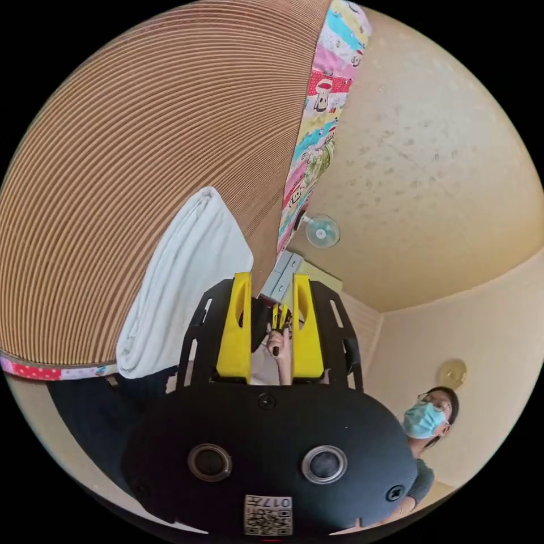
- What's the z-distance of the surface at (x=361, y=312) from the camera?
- about 283.4 centimetres
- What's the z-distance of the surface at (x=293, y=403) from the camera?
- about 4.5 centimetres
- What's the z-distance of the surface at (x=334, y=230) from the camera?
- about 132.0 centimetres
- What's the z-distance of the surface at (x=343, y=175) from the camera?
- about 100.7 centimetres
